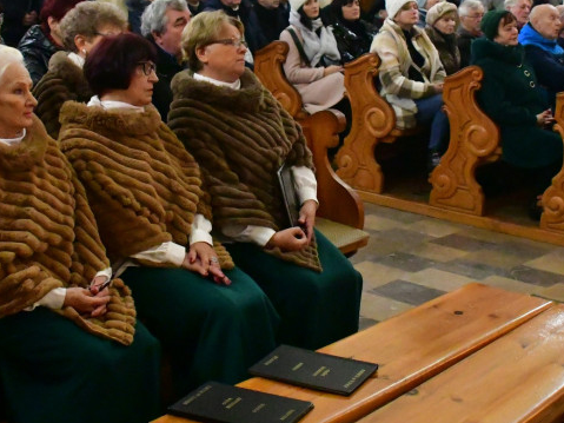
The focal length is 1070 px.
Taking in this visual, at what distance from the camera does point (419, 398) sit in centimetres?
273

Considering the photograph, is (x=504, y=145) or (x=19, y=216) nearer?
(x=19, y=216)

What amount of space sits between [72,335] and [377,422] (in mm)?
854

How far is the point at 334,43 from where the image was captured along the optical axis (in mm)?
7377

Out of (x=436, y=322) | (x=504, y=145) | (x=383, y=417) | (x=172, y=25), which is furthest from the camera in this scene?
(x=504, y=145)

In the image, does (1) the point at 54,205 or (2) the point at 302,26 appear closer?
(1) the point at 54,205

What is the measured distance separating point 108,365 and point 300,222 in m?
1.05

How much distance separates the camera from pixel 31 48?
4648 millimetres

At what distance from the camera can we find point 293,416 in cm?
253

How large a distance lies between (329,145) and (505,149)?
163 centimetres

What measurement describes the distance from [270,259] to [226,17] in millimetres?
845

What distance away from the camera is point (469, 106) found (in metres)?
6.34

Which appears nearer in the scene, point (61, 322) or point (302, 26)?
point (61, 322)

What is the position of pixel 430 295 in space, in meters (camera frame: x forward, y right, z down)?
(5.08, 0.70, 0.40)

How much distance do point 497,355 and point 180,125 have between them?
4.30 ft

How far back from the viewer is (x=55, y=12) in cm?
452

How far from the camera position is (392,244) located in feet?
19.5

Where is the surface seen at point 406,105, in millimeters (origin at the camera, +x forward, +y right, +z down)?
(6802, 796, -676)

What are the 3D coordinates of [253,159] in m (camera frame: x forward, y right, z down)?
(3.68, -0.10, -0.18)

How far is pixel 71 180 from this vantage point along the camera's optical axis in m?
3.08

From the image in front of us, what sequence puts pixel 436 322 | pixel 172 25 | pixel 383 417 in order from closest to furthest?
pixel 383 417 → pixel 436 322 → pixel 172 25

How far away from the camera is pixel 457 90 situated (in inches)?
250

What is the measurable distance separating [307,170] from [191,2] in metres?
4.30
